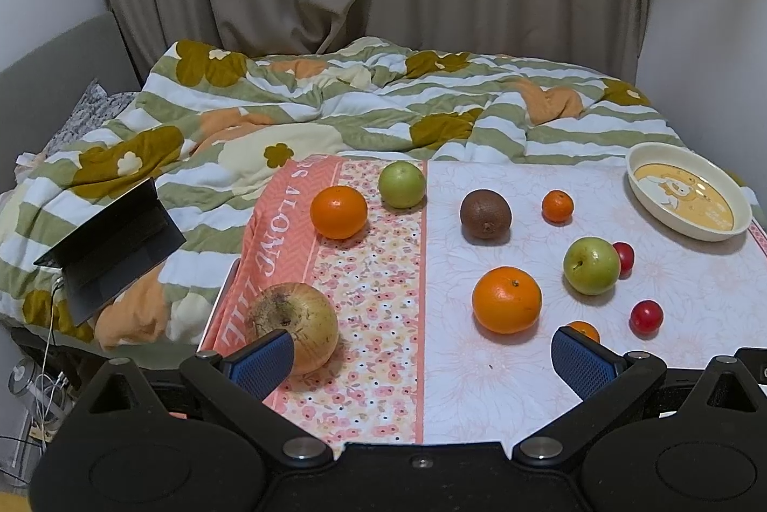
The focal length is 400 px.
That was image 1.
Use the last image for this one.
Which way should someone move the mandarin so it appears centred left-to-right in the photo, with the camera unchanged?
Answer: left
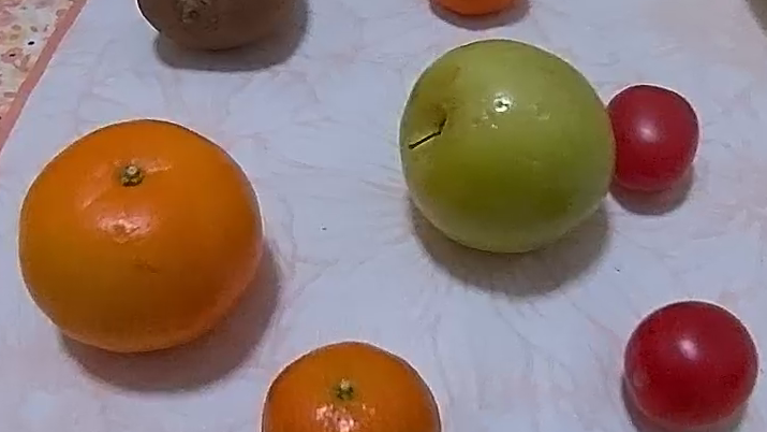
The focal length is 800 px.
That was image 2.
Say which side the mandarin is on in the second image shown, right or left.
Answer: left
